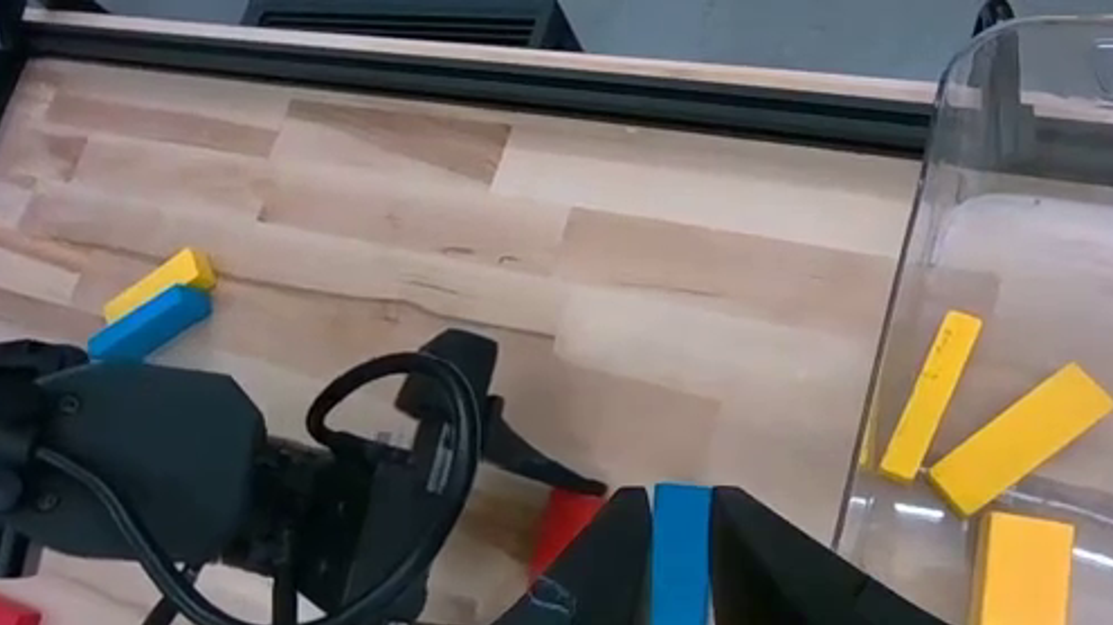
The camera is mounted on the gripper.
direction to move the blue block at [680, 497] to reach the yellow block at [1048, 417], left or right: right
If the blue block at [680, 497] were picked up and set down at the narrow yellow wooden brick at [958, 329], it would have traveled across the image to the right.
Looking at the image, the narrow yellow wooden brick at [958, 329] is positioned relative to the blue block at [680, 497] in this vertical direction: up.
